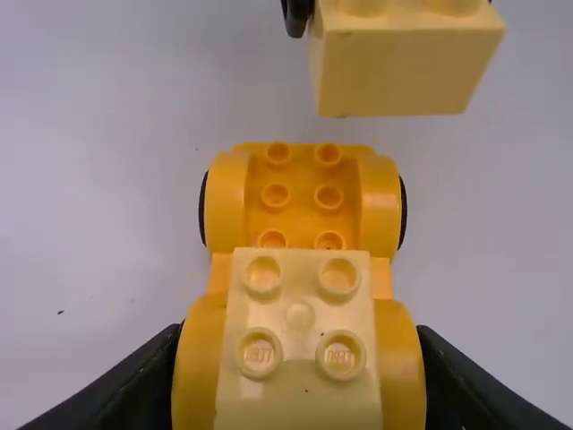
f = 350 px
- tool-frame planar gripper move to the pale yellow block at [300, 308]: Right: 1 mm, up: 23 mm.
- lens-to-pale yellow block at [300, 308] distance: 74 mm.
